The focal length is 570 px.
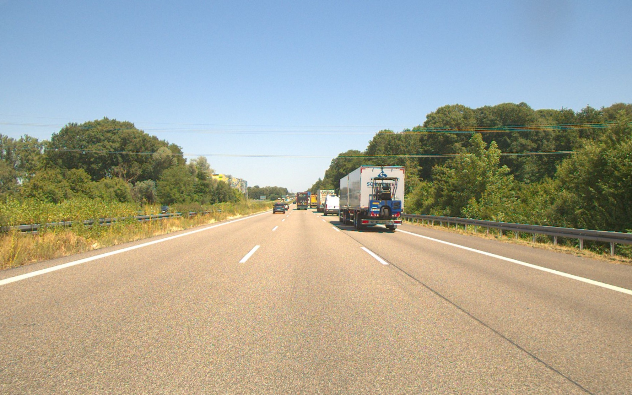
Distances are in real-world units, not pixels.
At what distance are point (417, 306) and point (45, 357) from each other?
5078 mm

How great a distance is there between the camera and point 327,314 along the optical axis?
7946 mm

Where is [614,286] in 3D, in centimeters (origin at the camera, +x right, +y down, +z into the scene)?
(574, 163, 1107)

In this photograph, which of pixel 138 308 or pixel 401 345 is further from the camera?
pixel 138 308

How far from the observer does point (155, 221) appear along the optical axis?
30.6 m

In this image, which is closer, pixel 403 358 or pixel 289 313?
pixel 403 358

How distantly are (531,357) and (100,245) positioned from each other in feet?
55.2

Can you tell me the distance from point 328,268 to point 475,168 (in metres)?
30.8

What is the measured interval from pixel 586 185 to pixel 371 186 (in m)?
11.4

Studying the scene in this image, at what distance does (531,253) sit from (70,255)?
1412 cm

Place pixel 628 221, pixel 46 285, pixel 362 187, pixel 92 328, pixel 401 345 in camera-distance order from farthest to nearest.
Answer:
pixel 362 187 → pixel 628 221 → pixel 46 285 → pixel 92 328 → pixel 401 345

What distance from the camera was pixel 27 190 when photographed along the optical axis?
6740 centimetres

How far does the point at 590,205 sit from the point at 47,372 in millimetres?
23690

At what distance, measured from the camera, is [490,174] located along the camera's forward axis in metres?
41.5

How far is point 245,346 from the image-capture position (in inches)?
240

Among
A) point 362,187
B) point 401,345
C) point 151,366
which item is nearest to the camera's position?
point 151,366

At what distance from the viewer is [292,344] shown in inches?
243

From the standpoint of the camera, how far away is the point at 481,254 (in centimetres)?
1788

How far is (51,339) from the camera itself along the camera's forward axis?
6387 millimetres

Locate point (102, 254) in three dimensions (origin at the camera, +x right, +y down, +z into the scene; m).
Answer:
(-6.02, 1.53, 16.16)

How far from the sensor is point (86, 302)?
8.66 meters

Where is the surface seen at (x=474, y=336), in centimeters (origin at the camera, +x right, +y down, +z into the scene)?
(184, 154, 667)
